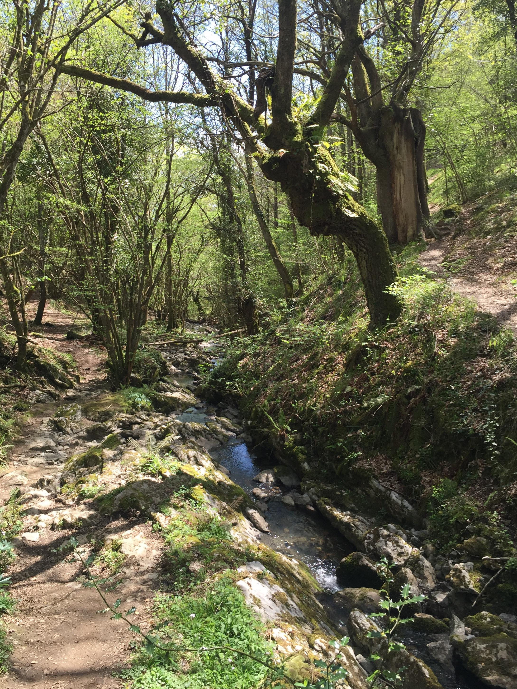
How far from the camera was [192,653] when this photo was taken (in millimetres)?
2695

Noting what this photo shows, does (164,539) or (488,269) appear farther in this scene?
(488,269)

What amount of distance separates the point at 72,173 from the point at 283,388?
23.9 ft

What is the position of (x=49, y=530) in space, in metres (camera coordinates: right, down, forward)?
(-2.15, 1.92, 4.18)

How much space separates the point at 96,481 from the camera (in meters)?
5.11

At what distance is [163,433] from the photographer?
23.7 feet

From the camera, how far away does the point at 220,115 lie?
310 inches

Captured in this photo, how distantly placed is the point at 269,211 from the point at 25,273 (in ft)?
24.9

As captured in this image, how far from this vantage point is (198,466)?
6.13 metres

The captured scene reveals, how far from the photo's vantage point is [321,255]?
10848 millimetres

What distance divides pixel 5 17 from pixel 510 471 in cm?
877

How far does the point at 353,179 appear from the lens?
22.5 feet

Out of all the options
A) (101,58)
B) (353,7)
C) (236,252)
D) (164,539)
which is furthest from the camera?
(236,252)

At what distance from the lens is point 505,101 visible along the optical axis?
1109 centimetres

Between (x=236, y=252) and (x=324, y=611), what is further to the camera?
(x=236, y=252)

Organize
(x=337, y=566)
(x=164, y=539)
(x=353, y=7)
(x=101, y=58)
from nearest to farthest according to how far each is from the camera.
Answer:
(x=164, y=539) → (x=337, y=566) → (x=353, y=7) → (x=101, y=58)

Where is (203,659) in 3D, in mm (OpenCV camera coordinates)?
(-354, 2021, 2650)

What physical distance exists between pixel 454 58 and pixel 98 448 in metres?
15.3

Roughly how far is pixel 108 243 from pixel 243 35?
7.28 m

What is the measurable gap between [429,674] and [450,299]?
5190mm

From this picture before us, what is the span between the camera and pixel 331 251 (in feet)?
37.3

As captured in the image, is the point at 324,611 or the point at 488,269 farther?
the point at 488,269

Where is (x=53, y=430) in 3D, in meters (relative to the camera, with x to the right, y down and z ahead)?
(-3.70, 1.55, 7.29)
